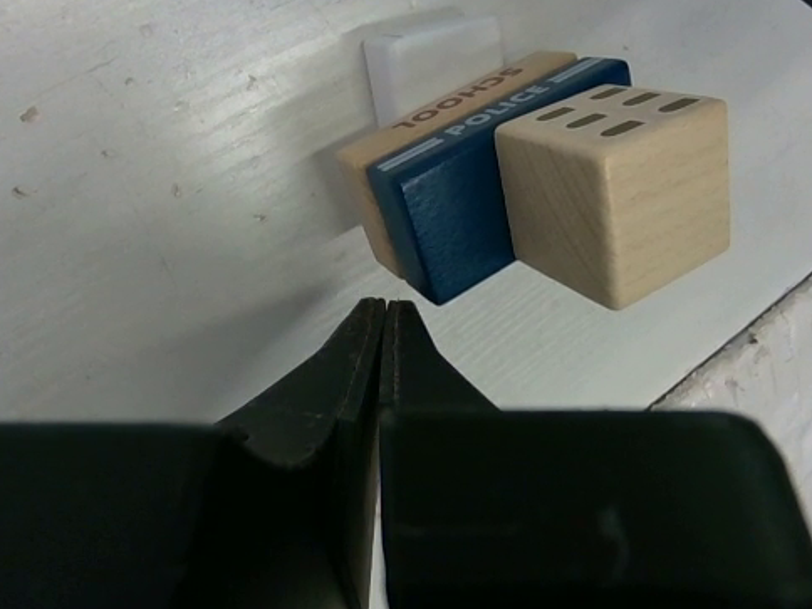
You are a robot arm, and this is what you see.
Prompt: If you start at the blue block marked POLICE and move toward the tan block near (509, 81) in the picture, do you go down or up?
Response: up

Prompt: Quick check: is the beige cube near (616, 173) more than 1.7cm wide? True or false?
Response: true

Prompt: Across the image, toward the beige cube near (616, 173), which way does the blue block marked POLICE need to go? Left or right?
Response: right

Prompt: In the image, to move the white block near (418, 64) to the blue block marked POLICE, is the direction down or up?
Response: down

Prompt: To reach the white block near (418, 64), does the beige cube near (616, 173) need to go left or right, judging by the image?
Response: left

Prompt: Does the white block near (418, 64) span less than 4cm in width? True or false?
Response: true

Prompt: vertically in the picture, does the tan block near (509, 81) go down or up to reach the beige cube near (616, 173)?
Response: down

